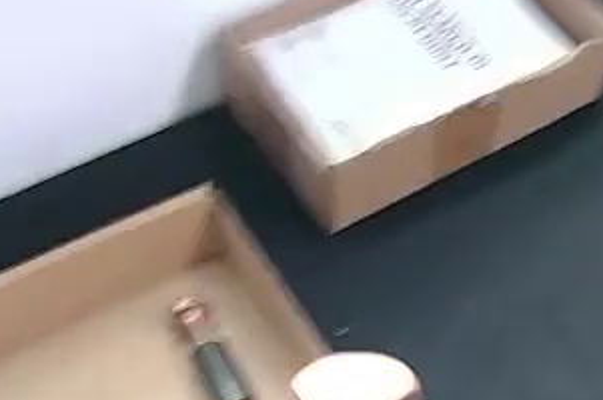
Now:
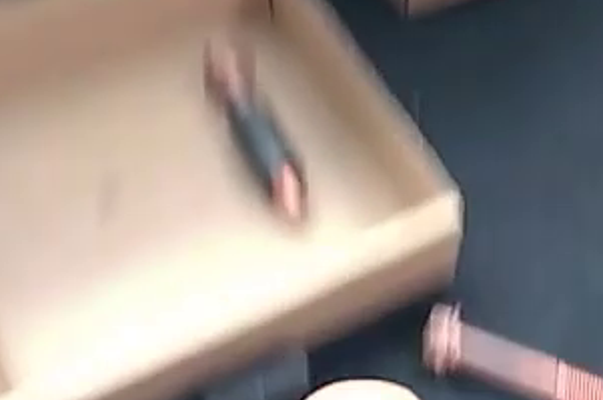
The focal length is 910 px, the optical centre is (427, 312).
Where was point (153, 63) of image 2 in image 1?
[126, 306]
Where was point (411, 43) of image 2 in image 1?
[341, 262]
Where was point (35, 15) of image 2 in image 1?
[27, 289]
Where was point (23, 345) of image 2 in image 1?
out of view
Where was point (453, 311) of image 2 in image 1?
out of view
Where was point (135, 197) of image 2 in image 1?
out of view
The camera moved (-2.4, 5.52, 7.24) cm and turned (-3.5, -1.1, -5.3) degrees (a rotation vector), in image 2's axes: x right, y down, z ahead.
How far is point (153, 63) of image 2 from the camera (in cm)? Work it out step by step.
Same point in image 1: (126, 306)
Lens distortion: small
With the camera's turn undone = (126, 306) rotated by (3.5, 1.1, 5.3) degrees = (149, 224)
Parallax in y = 224 - 63 = 161 px
Pixels from centre = 224 - 312 = -88 px
Depth = (focal length × move down - pixels from centre × move ahead) / parallax = (910 × 5.52 - (-88) × 7.24) / 161 = (5023.2 - (-637.12)) / 161 = 5660.32 / 161 = 35.2 cm
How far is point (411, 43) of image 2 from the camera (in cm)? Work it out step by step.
Same point in image 1: (341, 262)
Lens distortion: small
With the camera's turn undone = (341, 262) rotated by (3.5, 1.1, 5.3) degrees = (366, 199)
Parallax in y = 199 - 43 = 156 px
Pixels from centre = 199 - 312 = -113 px
Depth = (focal length × move down - pixels from centre × move ahead) / parallax = (910 × 5.52 - (-113) × 7.24) / 156 = (5023.2 - (-818.12)) / 156 = 5841.32 / 156 = 37.4 cm
